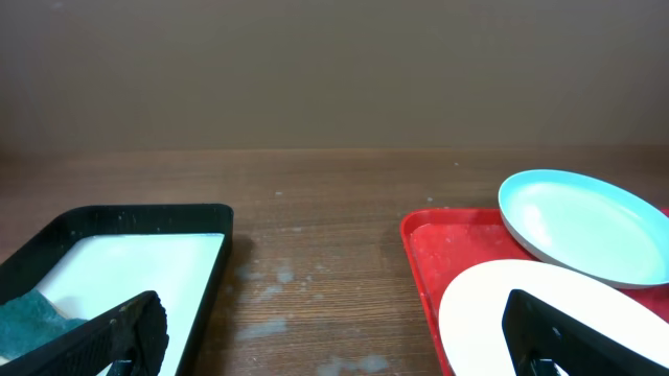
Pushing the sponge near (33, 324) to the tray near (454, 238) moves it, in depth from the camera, farther
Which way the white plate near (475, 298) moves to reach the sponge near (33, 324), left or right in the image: left.
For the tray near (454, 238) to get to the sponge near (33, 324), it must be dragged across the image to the left.
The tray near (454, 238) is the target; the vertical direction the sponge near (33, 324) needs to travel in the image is up.
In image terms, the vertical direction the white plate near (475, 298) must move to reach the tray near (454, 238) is up.
